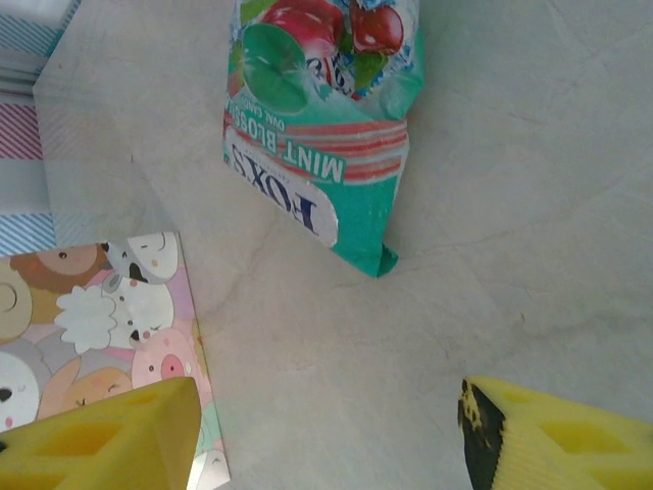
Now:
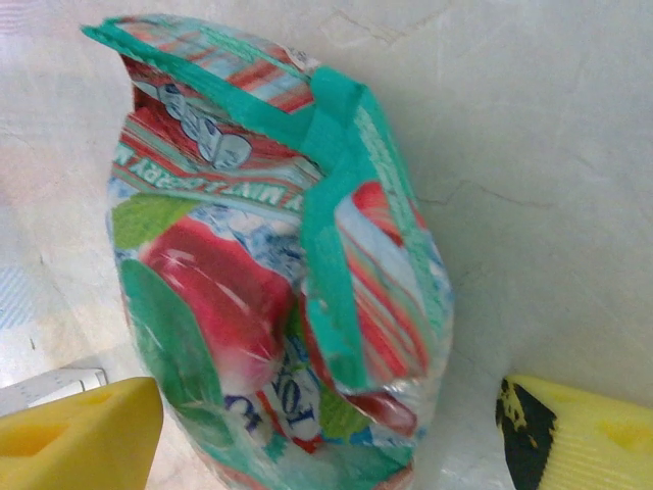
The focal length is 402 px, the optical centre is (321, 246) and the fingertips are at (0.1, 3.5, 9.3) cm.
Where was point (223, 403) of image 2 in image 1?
[306, 64]
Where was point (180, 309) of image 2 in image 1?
[282, 36]
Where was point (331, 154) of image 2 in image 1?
out of view
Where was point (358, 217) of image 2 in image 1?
out of view
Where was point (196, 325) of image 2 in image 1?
[292, 37]
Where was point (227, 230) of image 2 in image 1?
out of view
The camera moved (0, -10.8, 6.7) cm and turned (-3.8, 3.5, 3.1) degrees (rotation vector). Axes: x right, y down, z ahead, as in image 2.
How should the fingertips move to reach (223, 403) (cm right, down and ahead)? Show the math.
In image 1: (306, 64)
Lens distortion: small
With the camera's turn undone = (306, 64) rotated by (3.8, -3.5, -3.1) degrees = (269, 32)
Parallax in y = 32 - 403 = -371 px
Pixels from centre = 32 - 246 = -214 px
Depth = (focal length × move down - pixels from centre × move ahead) / parallax = (402 × (-10.8) - (-214) × 6.7) / (-371) = (-4341.6 - (-1433.8)) / (-371) = -2907.8 / (-371) = 7.8 cm
Right of the camera = (x - centre x) × depth / focal length = (223 - 321) × 7.8 / 402 = -1.9 cm
Down from the camera = (y - centre y) × depth / focal length = (403 - 246) × 7.8 / 402 = 3.0 cm
From the fingertips = (right, down, depth) - fingertips = (-1.9, 3.0, 7.8) - (0.1, 3.5, 9.3) = (-2.0, -0.5, -1.5) cm
Between the fingers? maybe
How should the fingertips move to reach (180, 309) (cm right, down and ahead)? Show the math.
In image 1: (282, 36)
Lens distortion: small
With the camera's turn undone = (282, 36) rotated by (3.8, -3.5, -3.1) degrees = (242, 2)
Parallax in y = 2 - 309 = -307 px
Pixels from centre = 2 - 246 = -244 px
Depth = (focal length × move down - pixels from centre × move ahead) / parallax = (402 × (-10.8) - (-244) × 6.7) / (-307) = (-4341.6 - (-1634.8)) / (-307) = -2706.8 / (-307) = 8.8 cm
Right of the camera = (x - centre x) × depth / focal length = (180 - 321) × 8.8 / 402 = -3.1 cm
Down from the camera = (y - centre y) × depth / focal length = (309 - 246) × 8.8 / 402 = 1.4 cm
From the fingertips = (right, down, depth) - fingertips = (-3.1, 1.4, 8.8) - (0.1, 3.5, 9.3) = (-3.2, -2.1, -0.5) cm
Between the fingers? no
